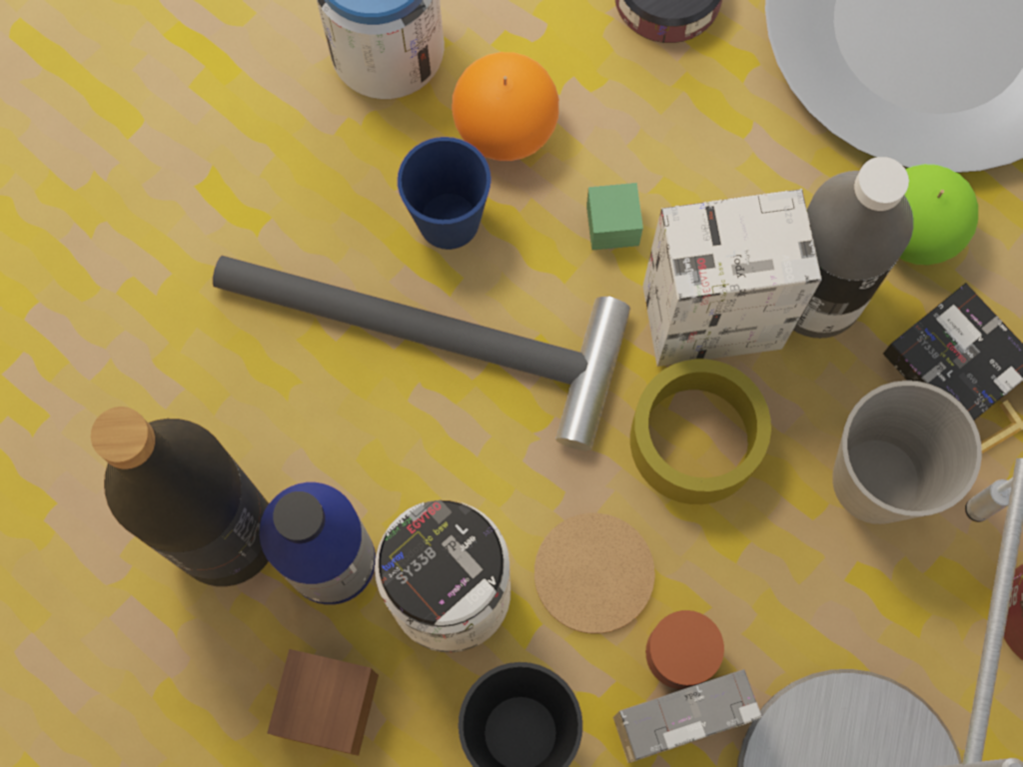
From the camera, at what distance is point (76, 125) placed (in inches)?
46.57

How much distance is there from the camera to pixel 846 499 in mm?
1068

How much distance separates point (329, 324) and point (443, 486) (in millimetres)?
150

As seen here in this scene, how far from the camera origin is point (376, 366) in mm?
1130

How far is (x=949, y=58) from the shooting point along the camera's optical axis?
1190mm

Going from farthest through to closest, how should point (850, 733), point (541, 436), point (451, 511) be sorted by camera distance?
1. point (541, 436)
2. point (850, 733)
3. point (451, 511)

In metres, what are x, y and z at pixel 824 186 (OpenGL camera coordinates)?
(0.204, 0.128, -0.999)

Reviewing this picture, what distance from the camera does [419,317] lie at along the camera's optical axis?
43.82 inches

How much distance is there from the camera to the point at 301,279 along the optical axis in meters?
1.124

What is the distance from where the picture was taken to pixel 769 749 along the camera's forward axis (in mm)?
1041

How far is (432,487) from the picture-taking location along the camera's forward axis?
110.5cm

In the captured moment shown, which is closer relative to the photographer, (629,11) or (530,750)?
(530,750)

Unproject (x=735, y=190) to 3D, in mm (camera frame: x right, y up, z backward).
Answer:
(170, 147, -1166)

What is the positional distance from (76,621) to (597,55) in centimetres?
57.7

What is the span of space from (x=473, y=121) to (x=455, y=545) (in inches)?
13.21

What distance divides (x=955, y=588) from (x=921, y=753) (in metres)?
0.120

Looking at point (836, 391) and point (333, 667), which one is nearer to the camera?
point (333, 667)
